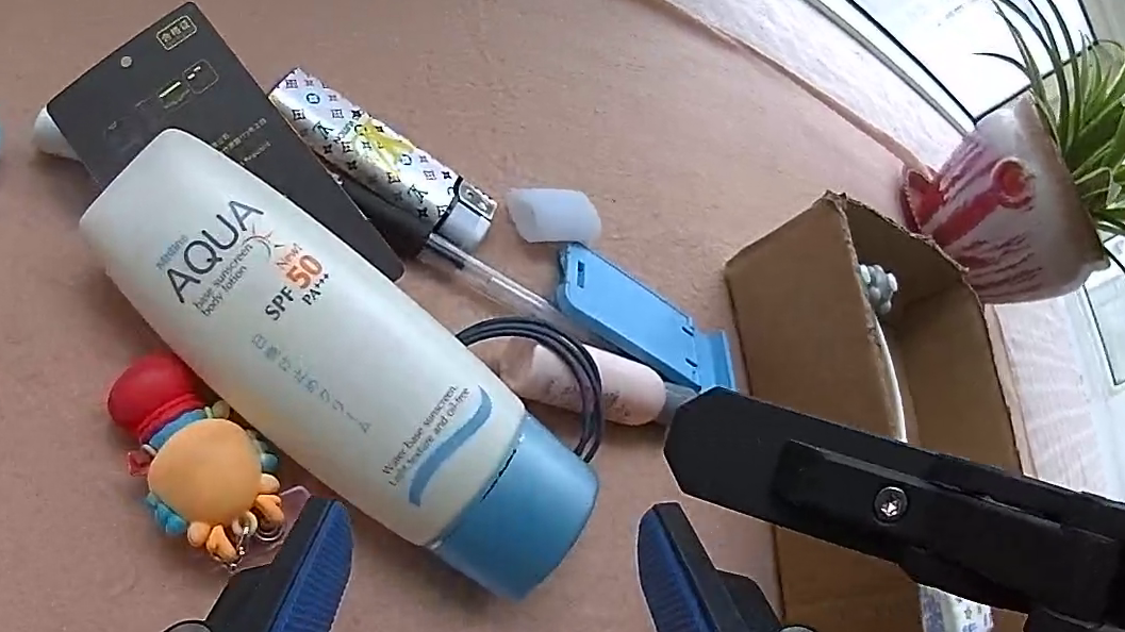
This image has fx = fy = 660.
If the two objects were actually the same size, which would look smaller in the image, the white AQUA sunscreen tube or the potted plant? Return JSON.
=> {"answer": "the potted plant"}
A laser rangefinder at the camera fires one pulse that strikes both the potted plant and the white AQUA sunscreen tube. Does the reflection off the potted plant come back later? Return JSON.
=> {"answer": "yes"}
After releasing the white AQUA sunscreen tube, which way in the camera image should the wrist move to get to the potted plant, right or left? Return JSON.
=> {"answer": "right"}
Is the white AQUA sunscreen tube's center x pixel coordinate less than the potted plant's? Return JSON.
=> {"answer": "yes"}
